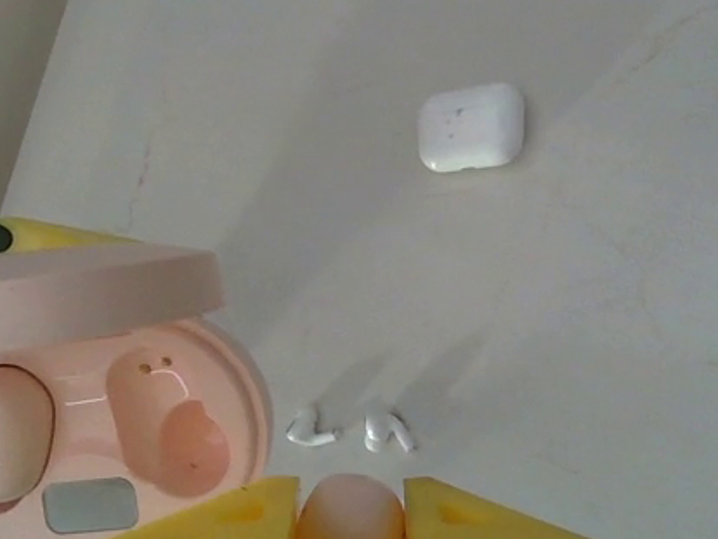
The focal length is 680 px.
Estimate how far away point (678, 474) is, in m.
0.297
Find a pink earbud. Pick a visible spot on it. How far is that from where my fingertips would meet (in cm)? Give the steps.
Where the fingertips would meet: pixel (353, 511), depth ~ 9.4 cm
Pink earbud: pixel (2, 422), depth ~ 10.4 cm
Forward = object depth - fingertip depth = 10.4 - 9.4 = 1.0 cm
Right of the fingertips ~ -5.4 cm
Down from the fingertips ~ -1.0 cm
Straight-line distance = sqrt(forward**2 + right**2 + down**2) = sqrt(1.0**2 + (-5.4)**2 + (-1.0)**2) = 5.6 cm
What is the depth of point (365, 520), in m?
0.085
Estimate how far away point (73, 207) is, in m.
0.594
